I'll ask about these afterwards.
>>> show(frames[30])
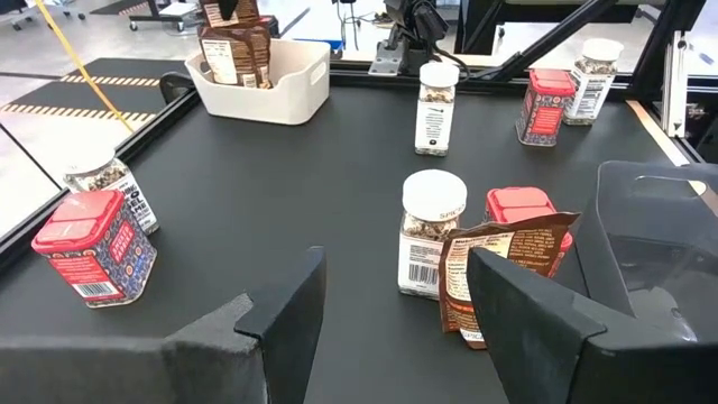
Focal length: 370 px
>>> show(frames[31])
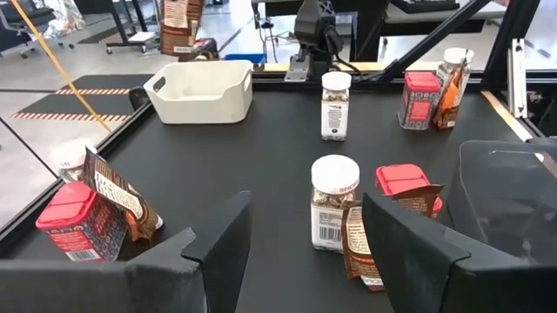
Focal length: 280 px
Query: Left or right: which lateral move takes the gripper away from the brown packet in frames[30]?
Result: Left
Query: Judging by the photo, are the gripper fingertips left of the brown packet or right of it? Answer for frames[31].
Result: Right
